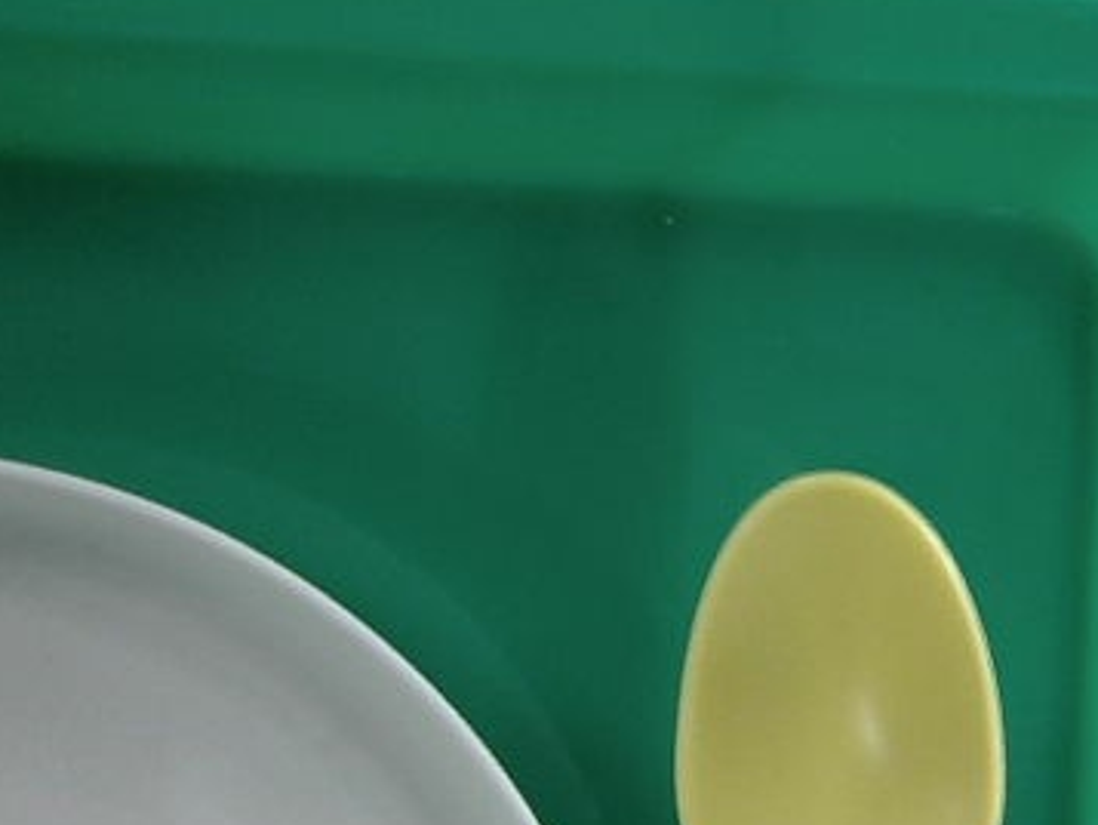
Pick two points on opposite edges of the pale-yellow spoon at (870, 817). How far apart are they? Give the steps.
True size ≈ 3.4 cm
Edges: (678, 817), (1004, 817)
Size in the image = 1004 − 678 = 326 px
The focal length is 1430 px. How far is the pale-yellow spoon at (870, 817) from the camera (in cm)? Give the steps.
Distance from the camera = focal length × true size ÷ size in the image = 1430 × 3.4 ÷ 326 = 14.9 cm
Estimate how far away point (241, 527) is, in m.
0.194
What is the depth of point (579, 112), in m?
0.176
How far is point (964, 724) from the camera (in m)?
0.152
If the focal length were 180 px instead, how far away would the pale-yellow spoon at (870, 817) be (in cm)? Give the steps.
Distance from the camera = focal length × true size ÷ size in the image = 180 × 3.4 ÷ 326 = 1.9 cm
